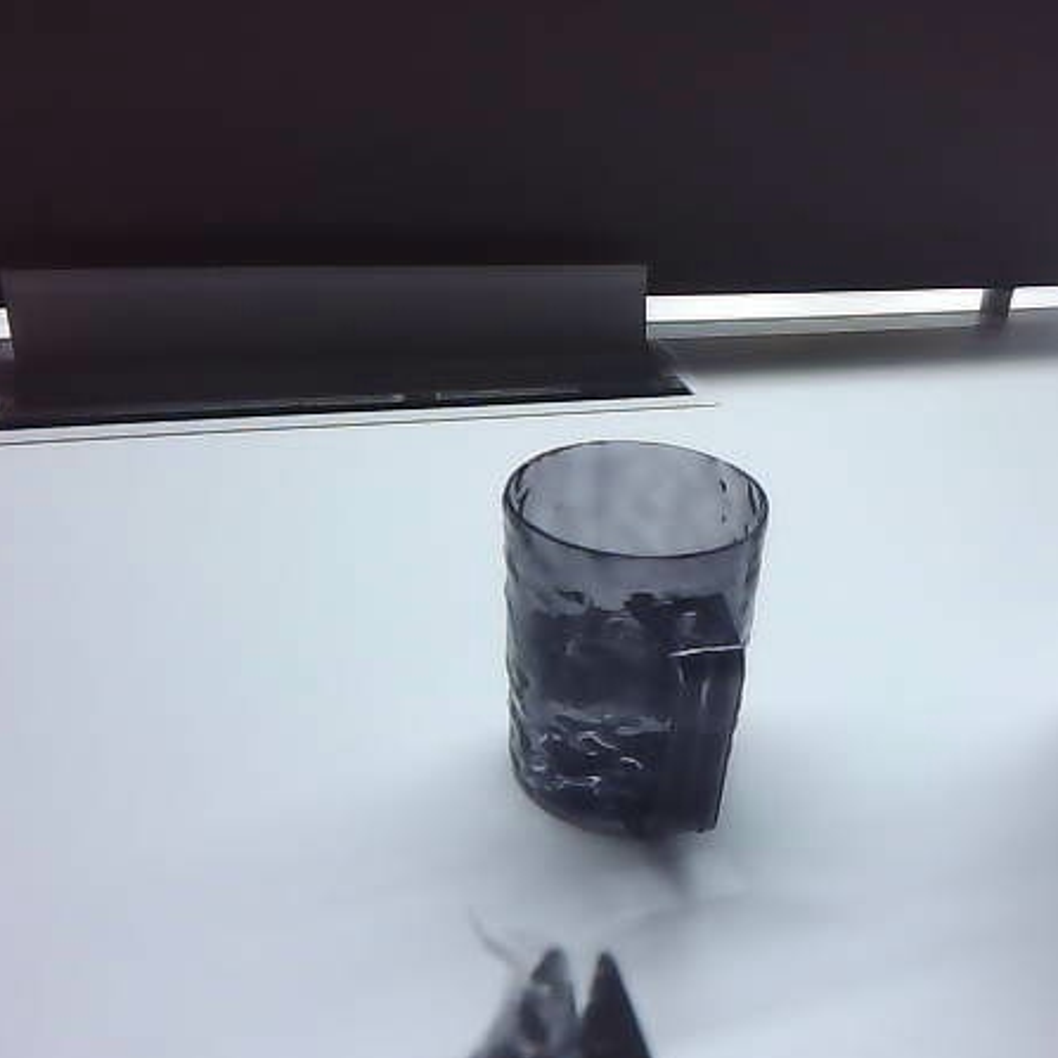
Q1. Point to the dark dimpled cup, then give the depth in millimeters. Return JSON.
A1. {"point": [623, 623], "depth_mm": 288}

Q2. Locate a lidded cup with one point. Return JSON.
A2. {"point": null}

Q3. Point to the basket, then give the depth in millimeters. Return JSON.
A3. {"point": null, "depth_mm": null}

